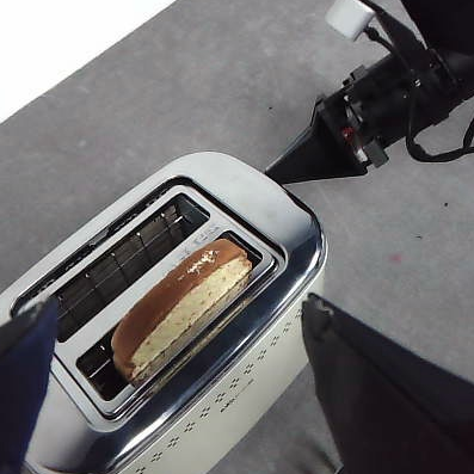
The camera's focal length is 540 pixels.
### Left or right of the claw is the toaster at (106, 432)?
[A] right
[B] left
B

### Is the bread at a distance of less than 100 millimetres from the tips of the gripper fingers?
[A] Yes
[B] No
B

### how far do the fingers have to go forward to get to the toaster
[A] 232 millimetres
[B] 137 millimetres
B

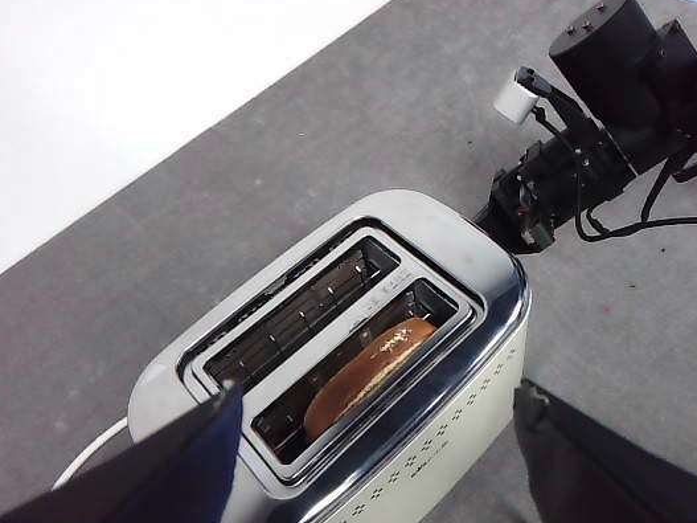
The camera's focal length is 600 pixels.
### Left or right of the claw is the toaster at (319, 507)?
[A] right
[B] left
B

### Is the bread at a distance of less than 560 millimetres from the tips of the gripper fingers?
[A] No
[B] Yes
B

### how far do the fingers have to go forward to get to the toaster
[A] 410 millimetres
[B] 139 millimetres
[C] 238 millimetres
B

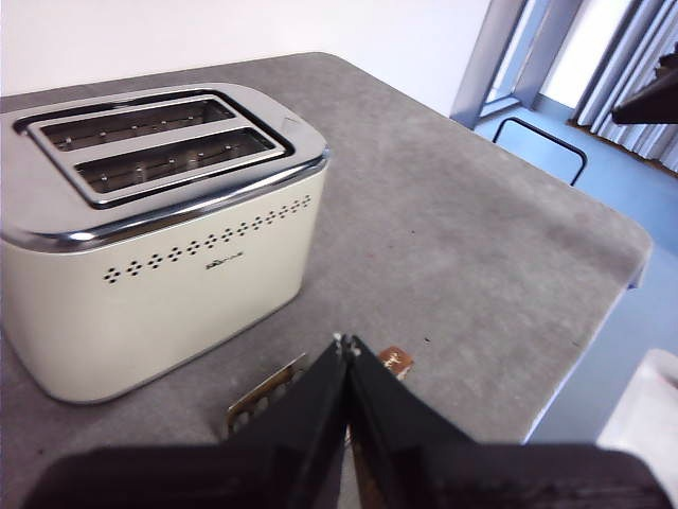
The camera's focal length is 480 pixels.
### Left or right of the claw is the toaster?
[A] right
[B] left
B

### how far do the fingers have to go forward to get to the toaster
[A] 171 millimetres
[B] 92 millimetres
A

